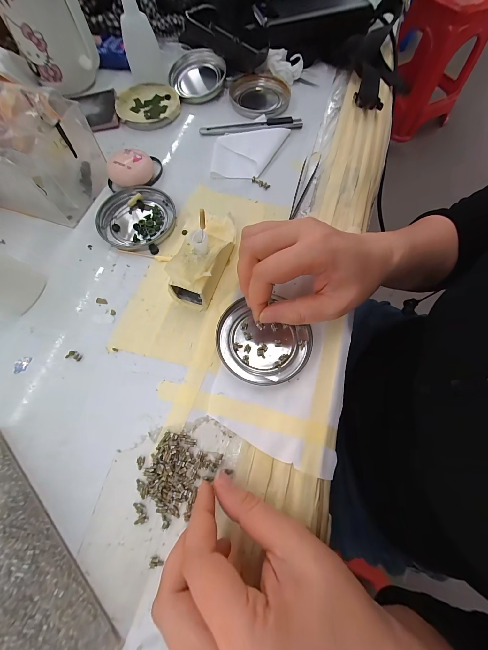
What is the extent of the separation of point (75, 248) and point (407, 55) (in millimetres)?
2172

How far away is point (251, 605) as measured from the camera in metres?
0.113

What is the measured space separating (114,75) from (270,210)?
0.332 m

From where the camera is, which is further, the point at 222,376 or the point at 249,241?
the point at 222,376

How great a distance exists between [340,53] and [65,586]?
2.045 ft

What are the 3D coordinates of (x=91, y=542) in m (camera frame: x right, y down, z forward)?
(-0.104, 0.148, 0.174)

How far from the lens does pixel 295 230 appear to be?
0.589 feet

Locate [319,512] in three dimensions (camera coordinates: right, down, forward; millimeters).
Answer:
(53, 133, 181)

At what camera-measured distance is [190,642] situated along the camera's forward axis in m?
0.115

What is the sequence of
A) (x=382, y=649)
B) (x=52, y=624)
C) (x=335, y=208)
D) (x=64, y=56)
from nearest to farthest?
(x=382, y=649)
(x=52, y=624)
(x=335, y=208)
(x=64, y=56)

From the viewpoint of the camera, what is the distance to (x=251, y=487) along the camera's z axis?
0.593ft

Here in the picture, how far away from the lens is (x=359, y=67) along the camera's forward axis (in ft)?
1.079

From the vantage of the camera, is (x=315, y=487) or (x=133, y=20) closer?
(x=315, y=487)

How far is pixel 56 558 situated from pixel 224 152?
39.3 cm

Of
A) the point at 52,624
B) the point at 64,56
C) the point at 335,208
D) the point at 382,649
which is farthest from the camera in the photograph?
the point at 64,56

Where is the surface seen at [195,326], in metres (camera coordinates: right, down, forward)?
(-0.044, 0.002, 0.230)

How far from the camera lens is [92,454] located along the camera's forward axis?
0.193 metres

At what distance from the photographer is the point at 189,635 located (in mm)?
116

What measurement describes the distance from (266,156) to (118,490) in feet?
1.163

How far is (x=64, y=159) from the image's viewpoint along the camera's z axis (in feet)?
0.782

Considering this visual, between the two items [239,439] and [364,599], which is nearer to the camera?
[364,599]

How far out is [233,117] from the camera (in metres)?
0.324

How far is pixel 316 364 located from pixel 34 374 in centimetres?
23.8
